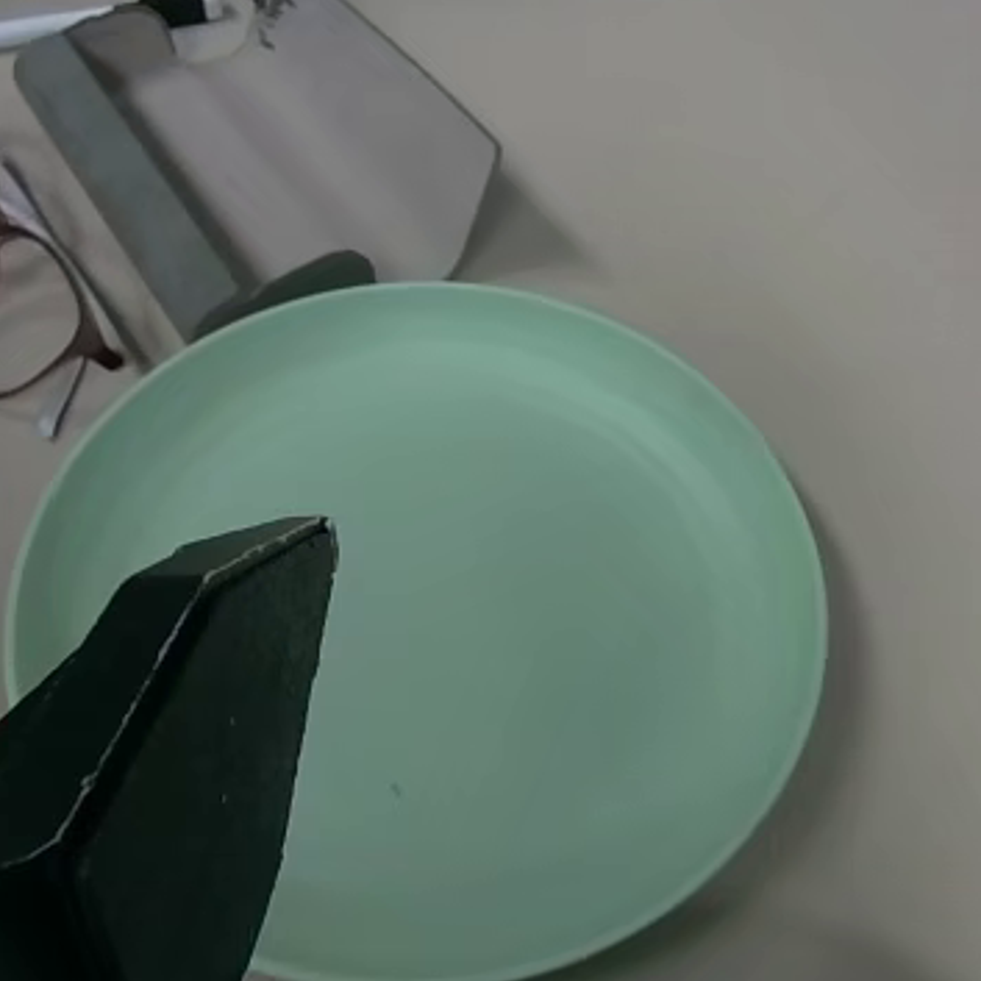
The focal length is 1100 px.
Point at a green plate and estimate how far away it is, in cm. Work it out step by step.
Pixel: (576, 646)
Opposite edges: (190, 347), (684, 897)
Size in the image = sqrt((684 - 190)**2 + (897 - 347)**2) = 739 px
Actual size ~ 17.4 cm
Depth = focal length * actual size / size in the image = 1100 * 17.4 / 739 = 25.9 cm
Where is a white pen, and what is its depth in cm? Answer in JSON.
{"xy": [187, 4], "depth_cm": 40.2}
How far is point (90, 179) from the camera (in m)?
0.33
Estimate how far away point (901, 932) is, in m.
0.23
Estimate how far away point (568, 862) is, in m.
0.22
